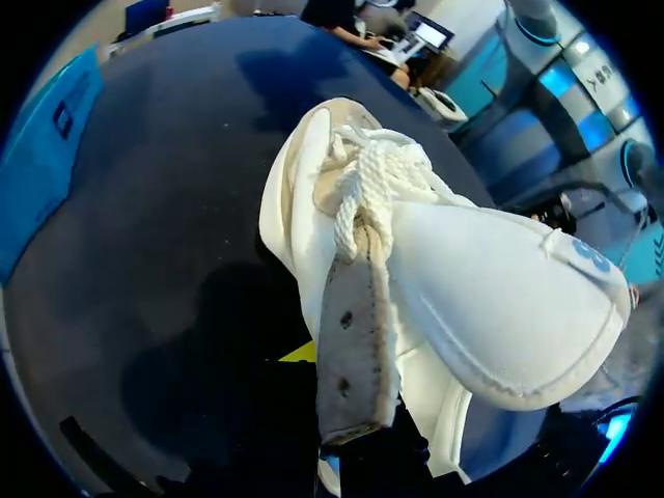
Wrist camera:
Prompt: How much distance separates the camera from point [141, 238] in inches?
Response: 5.8

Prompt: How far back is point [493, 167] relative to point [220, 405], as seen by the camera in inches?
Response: 15.0

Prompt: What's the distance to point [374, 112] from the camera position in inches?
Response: 11.8

